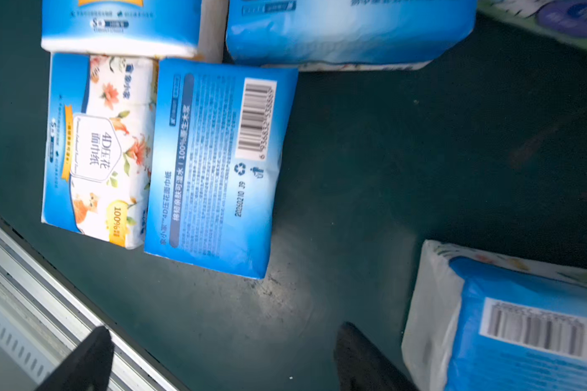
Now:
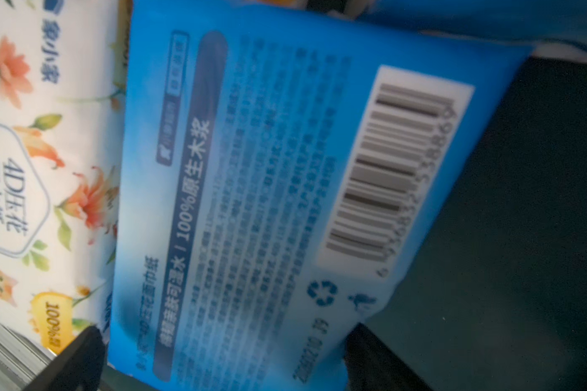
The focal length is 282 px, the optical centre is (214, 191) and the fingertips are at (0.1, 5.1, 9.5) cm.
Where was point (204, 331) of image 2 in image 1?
[193, 205]
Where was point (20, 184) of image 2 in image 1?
[109, 144]
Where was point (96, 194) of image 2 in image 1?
[141, 147]
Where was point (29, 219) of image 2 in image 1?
[111, 160]
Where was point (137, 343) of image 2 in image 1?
[161, 226]
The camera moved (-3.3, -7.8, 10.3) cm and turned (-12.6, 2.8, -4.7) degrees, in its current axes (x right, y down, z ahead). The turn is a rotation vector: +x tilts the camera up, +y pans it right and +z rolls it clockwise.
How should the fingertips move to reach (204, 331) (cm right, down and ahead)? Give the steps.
Same point in image 1: (193, 205)
Lens distortion: small
With the camera's turn undone = (193, 205) rotated by (12.6, -2.8, 4.7) degrees = (180, 140)
Shift in y = 140 − 331 = -191 px
Pixels from centre = 140 − 191 = -51 px
Depth = (focal length × move down − pixels from centre × move ahead) / shift = (282 × (-7.8) − (-51) × 10.3) / (-191) = (-2199.6 − (-525.3)) / (-191) = -1674.3 / (-191) = 8.8 cm
Right of the camera ≈ -0.3 cm
Down from the camera ≈ 4.1 cm
From the fingertips = (right, down, depth) − fingertips = (-0.3, 4.1, 8.8) − (0.1, 5.1, 9.5) = (-0.4, -1.0, -0.7) cm
Would closing now pinch that exact spot? maybe
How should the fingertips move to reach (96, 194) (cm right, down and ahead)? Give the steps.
Same point in image 1: (141, 147)
Lens distortion: small
With the camera's turn undone = (141, 147) rotated by (12.6, -2.8, 4.7) degrees = (128, 72)
Shift in y = 72 − 194 = -122 px
Pixels from centre = 72 − 191 = -119 px
Depth = (focal length × move down − pixels from centre × move ahead) / shift = (282 × (-7.8) − (-119) × 10.3) / (-122) = (-2199.6 − (-1225.7)) / (-122) = -973.9 / (-122) = 8.0 cm
Right of the camera = (x − centre x) × depth / focal length = (96 − 214) × 8.0 / 282 = -3.3 cm
Down from the camera = (y − centre y) × depth / focal length = (194 − 191) × 8.0 / 282 = 0.1 cm
From the fingertips = (right, down, depth) − fingertips = (-3.3, 0.1, 8.0) − (0.1, 5.1, 9.5) = (-3.4, -5.0, -1.5) cm
Would closing now pinch that exact spot? no
